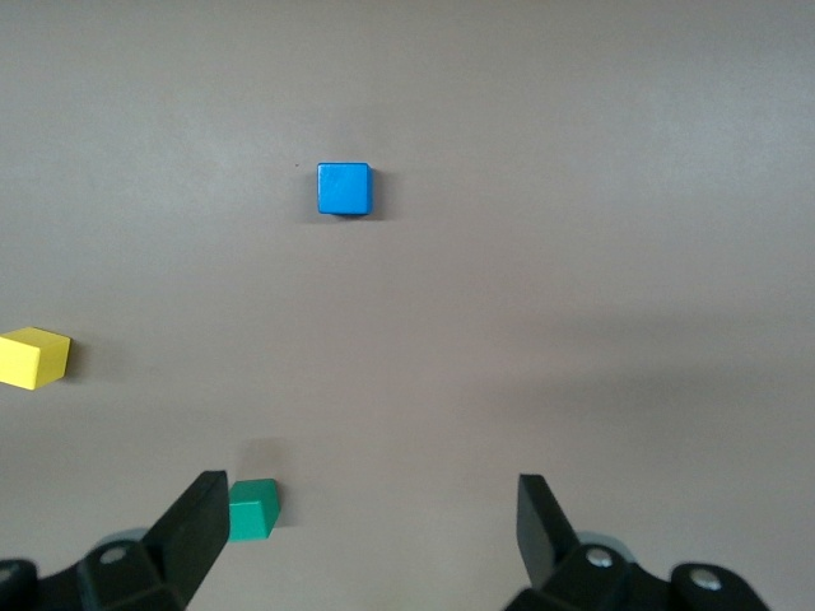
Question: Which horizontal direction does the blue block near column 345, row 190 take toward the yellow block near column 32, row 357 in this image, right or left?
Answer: left

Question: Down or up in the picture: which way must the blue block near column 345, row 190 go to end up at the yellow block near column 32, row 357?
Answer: down

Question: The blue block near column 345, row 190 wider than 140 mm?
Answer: no

